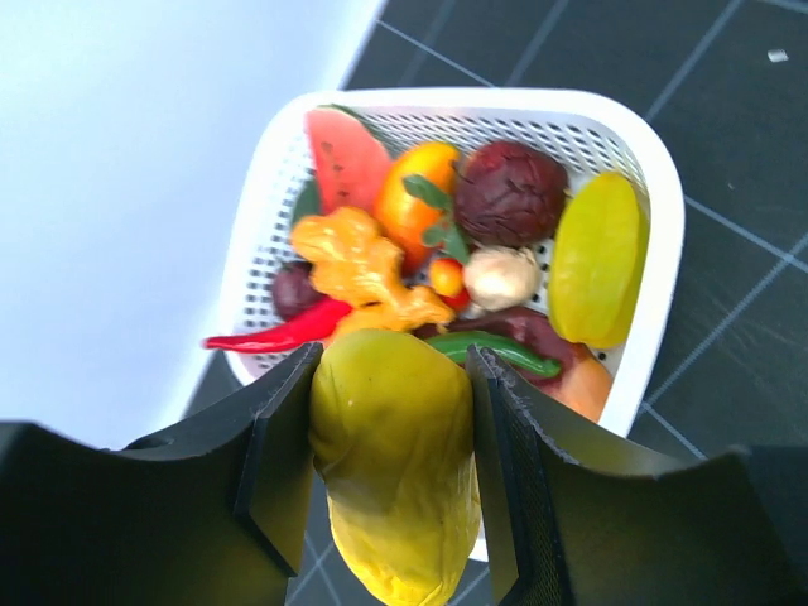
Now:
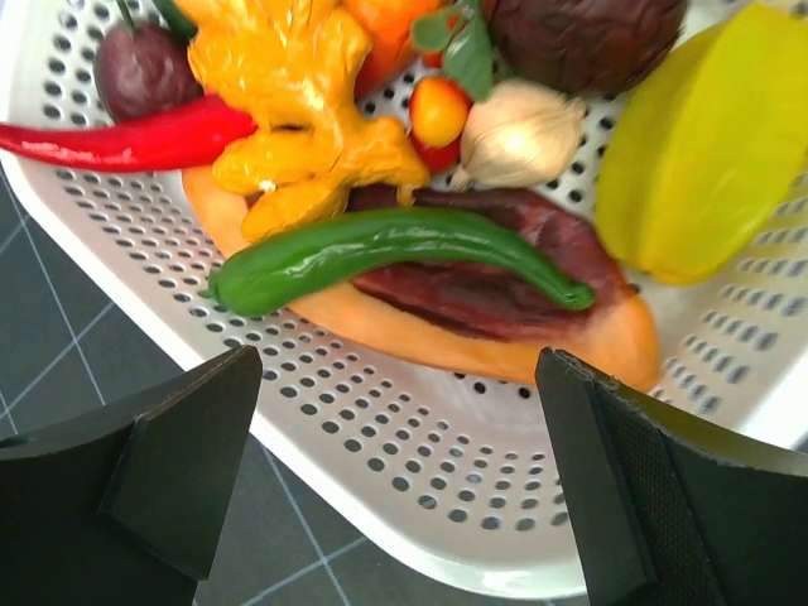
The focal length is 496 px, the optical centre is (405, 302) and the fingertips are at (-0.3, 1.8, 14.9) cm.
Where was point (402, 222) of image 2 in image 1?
[445, 343]
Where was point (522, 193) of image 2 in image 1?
[510, 310]
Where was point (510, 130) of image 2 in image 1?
[484, 277]
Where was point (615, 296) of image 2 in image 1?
[573, 362]
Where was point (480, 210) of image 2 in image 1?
[488, 326]
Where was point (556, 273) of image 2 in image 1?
[533, 356]
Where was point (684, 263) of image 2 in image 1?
[591, 332]
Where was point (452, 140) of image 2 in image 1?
[460, 290]
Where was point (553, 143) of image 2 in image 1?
[514, 277]
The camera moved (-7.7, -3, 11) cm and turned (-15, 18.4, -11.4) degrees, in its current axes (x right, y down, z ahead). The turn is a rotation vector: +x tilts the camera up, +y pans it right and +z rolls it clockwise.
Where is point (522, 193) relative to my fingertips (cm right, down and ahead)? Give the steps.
Same point in image 1: (510, 310)
Lens distortion: small
With the camera's turn undone = (510, 310) rotated by (15, -18.4, 11.4) degrees = (359, 183)
Disparity in x = 359 - 522 = -163 px
Pixels from centre = 359 - 405 = -46 px
Depth = (focal length * move right - pixels from centre * move ahead) / disparity = (496 * (-7.7) - (-46) * 11) / (-163) = (-3819.2 - (-506)) / (-163) = -3313.2 / (-163) = 20.3 cm
Right of the camera = (x - centre x) * depth / focal length = (522 - 405) * 20.3 / 496 = 4.8 cm
Down from the camera = (y - centre y) * depth / focal length = (193 - 302) * 20.3 / 496 = -4.5 cm
Offset = (right, down, depth) - fingertips = (4.8, -4.5, 20.3) - (-0.3, 1.8, 14.9) = (5.1, -6.3, 5.4) cm
Would closing now pinch that exact spot? no
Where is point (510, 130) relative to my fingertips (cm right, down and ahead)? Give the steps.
Same point in image 1: (484, 277)
Lens distortion: small
With the camera's turn undone = (484, 277) rotated by (15, -18.4, 11.4) degrees = (341, 143)
Disparity in x = 341 - 510 = -169 px
Pixels from centre = 341 - 405 = -64 px
Depth = (focal length * move right - pixels from centre * move ahead) / disparity = (496 * (-7.7) - (-64) * 11) / (-169) = (-3819.2 - (-704)) / (-169) = -3115.2 / (-169) = 18.4 cm
Right of the camera = (x - centre x) * depth / focal length = (510 - 405) * 18.4 / 496 = 3.9 cm
Down from the camera = (y - centre y) * depth / focal length = (130 - 302) * 18.4 / 496 = -6.4 cm
Offset = (right, down, depth) - fingertips = (3.9, -6.4, 18.4) - (-0.3, 1.8, 14.9) = (4.2, -8.2, 3.5) cm
Would closing now pinch that exact spot? no
